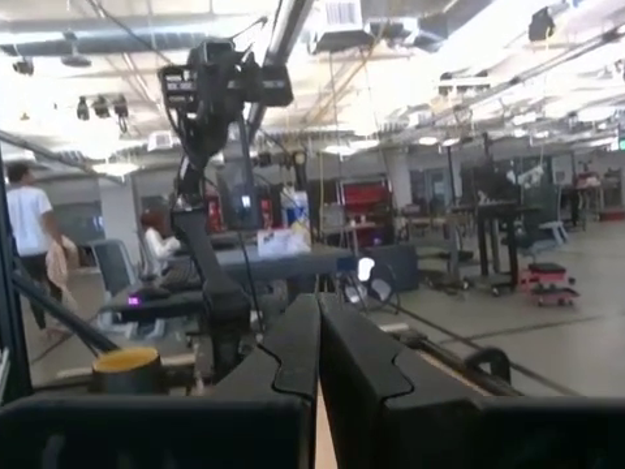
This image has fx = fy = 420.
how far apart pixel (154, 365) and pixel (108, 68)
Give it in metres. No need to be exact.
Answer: 4.0 metres
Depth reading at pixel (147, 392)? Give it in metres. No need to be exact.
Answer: 0.5 metres
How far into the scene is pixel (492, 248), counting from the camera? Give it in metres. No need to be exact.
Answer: 4.1 metres
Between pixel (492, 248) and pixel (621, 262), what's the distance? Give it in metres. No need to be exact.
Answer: 1.6 metres
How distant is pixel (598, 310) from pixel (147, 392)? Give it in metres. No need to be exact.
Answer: 3.7 metres
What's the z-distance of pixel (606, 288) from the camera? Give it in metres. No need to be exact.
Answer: 3.9 metres
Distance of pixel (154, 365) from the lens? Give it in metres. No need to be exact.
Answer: 0.6 metres
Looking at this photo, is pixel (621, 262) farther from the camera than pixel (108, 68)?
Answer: yes
